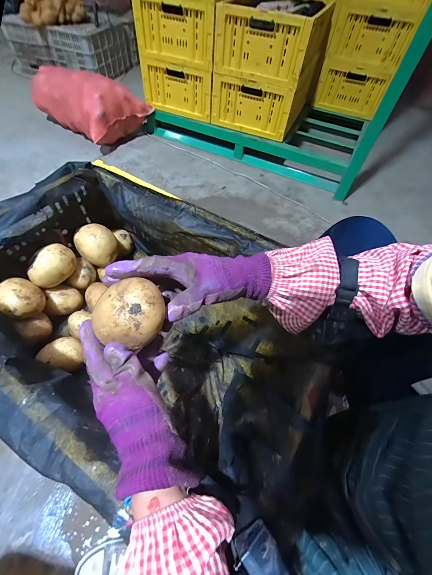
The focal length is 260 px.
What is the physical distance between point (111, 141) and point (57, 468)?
4.984 ft

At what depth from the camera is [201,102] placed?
1.345 meters

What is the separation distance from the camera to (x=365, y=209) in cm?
132.6

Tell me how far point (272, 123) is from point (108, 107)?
842 mm

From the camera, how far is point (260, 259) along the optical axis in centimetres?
32.1

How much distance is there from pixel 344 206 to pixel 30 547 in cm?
160.6

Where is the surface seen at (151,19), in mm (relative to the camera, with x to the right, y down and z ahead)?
(-288, -1192, 1140)

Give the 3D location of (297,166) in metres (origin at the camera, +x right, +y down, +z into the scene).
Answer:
(0.457, -0.684, 1.443)

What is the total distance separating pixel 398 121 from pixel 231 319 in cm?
207.2

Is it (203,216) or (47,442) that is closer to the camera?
(47,442)

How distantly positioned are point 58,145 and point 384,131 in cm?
196.2

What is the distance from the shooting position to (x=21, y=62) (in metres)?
1.846

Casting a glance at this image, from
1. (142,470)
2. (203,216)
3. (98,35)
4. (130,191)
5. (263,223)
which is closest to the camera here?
(142,470)

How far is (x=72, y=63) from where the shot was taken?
1802 mm

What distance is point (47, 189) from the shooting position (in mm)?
479

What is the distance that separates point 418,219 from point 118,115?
5.532ft

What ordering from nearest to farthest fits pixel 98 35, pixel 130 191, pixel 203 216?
pixel 203 216 < pixel 130 191 < pixel 98 35

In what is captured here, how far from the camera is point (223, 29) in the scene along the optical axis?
107.2 centimetres

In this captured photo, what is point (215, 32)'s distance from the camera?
1.086 m

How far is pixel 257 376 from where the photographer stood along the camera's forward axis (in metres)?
0.463

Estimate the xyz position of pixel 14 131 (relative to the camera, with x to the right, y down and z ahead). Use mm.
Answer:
(-1150, -889, 1461)

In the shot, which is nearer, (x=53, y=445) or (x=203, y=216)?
(x=53, y=445)

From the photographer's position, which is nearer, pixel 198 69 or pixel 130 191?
pixel 130 191
